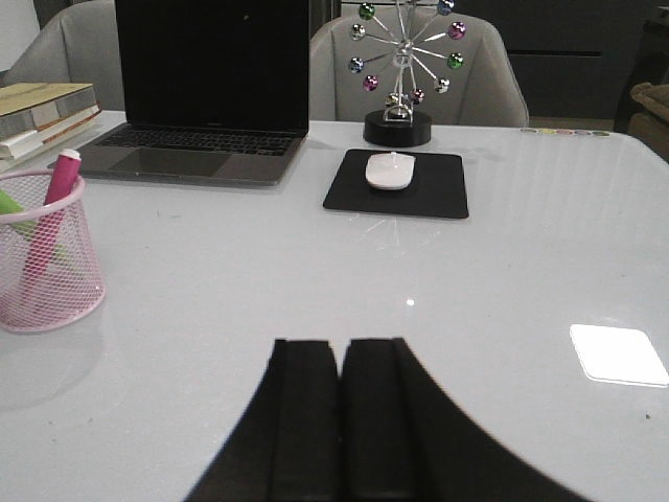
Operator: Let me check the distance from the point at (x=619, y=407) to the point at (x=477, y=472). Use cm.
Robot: That's roughly 31.6 centimetres.
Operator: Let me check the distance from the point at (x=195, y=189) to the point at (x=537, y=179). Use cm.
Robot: That's roughly 43.2 centimetres.
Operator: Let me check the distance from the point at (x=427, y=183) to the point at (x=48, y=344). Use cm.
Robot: That's roughly 44.6 centimetres.
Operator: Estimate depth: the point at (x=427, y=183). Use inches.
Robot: It's about 25.4 inches away.
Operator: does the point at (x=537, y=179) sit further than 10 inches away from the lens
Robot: Yes
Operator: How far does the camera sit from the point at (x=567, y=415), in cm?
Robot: Maybe 32.4 centimetres.
